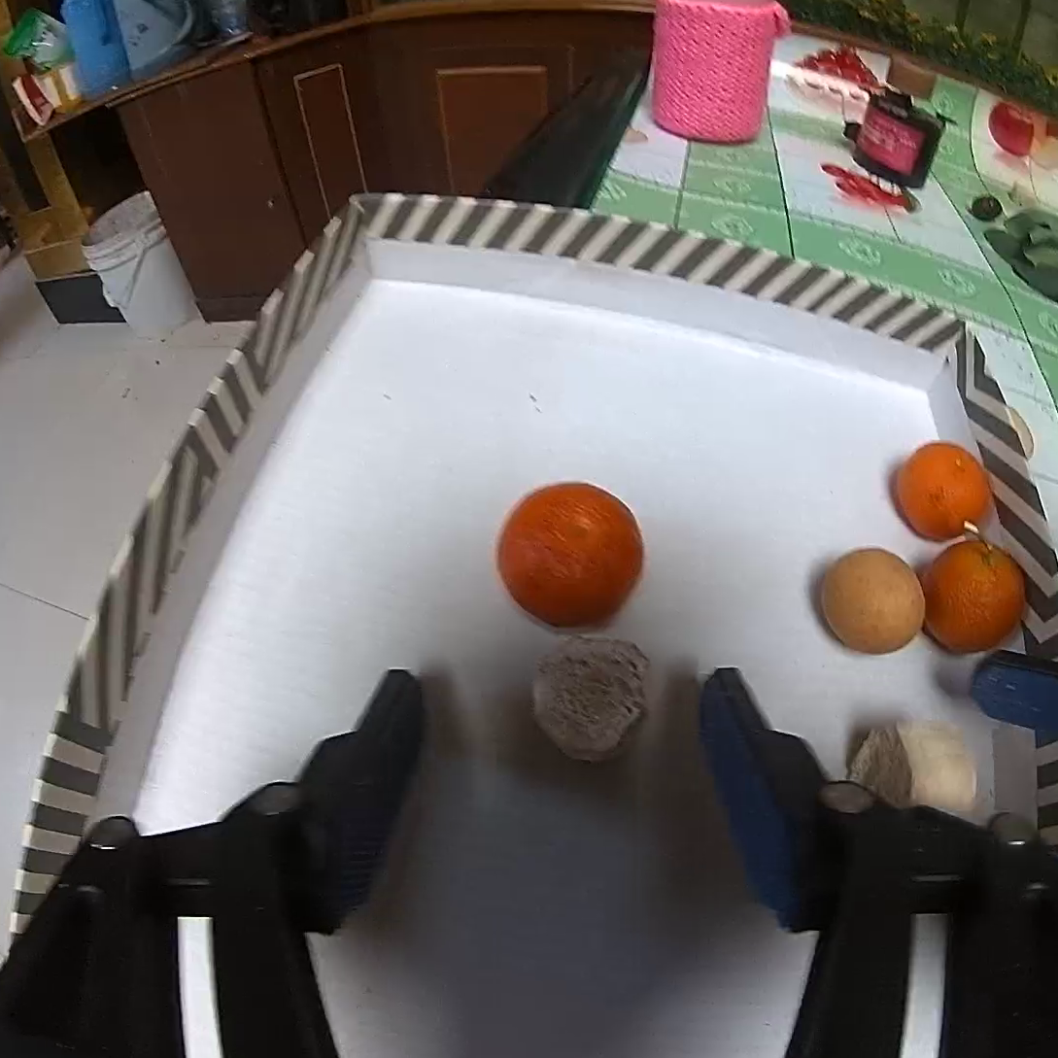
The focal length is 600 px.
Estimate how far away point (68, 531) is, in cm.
102.3
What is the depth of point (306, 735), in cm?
12.2
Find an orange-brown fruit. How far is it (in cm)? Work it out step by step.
Position in the image: (570, 544)
Edges: (535, 616), (605, 490)
Size in the image = √((605 − 535)² + (616 − 490)²) = 144 px
Real size ≈ 3.1 cm
Depth = focal length × real size ÷ size in the image = 600 × 3.1 ÷ 144 = 12.9 cm
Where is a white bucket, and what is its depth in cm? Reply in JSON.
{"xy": [128, 246], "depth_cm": 113.5}
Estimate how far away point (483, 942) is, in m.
0.102
